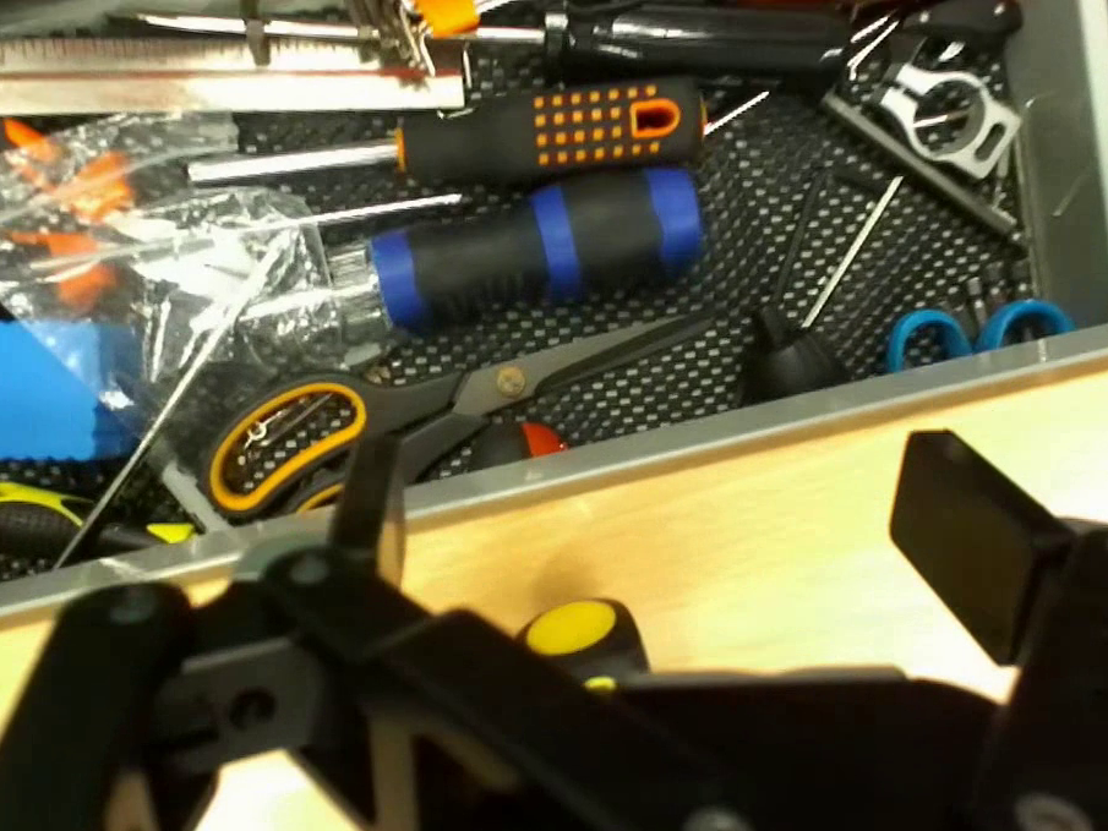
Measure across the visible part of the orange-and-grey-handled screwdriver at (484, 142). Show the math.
Actual size ≈ 18.6 cm
Edges: (190, 180), (703, 114)
Apparent size = √((703 - 190)² + (180 - 114)²) = 517 px
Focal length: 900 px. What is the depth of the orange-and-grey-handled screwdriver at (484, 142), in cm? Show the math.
Depth = focal length · actual size / apparent size = 900 · 18.6 / 517 = 32.4 cm
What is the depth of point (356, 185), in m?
0.334
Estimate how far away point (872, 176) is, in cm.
34.7
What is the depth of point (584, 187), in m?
0.319
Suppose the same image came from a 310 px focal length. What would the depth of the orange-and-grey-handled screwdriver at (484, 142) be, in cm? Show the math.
Depth = focal length · actual size / apparent size = 310 · 18.6 / 517 = 11.2 cm
